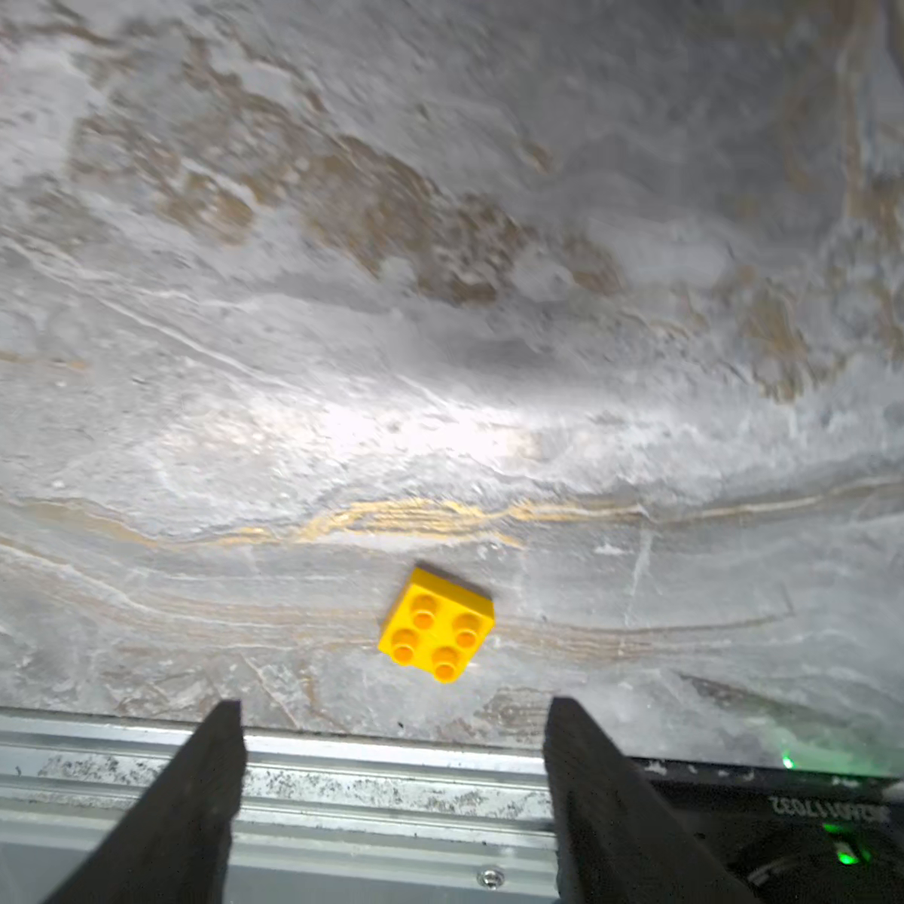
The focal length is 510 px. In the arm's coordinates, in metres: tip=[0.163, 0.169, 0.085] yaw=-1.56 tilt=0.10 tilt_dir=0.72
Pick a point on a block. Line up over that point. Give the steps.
Block: at (439, 623)
Where the gripper would land: (420, 507)
Error right in the picture ~ 0.008 m
Error up in the picture ~ -0.037 m
Picture right, in the arm's axes = (cos(yaw), sin(yaw)) = (cos(-1.56), sin(-1.56)) = (0.011, -1.000)
Picture up, in the arm's axes = (-sin(yaw), cos(yaw)) = (1.000, 0.011)
Move = error right * picture right + error up * picture up = 0.008 * (0.011, -1.000) + (-0.037) * (1.000, 0.011) = (-0.037, -0.008) m
Goal = tip + move = (0.163, 0.169) + (-0.037, -0.008) = (0.126, 0.161) m
Distance to move = sqrt((-0.037)**2 + (-0.008)**2) = 0.038 m
Lined up before moving (within 0.02 m)? 0.038 >= 0.02, so no
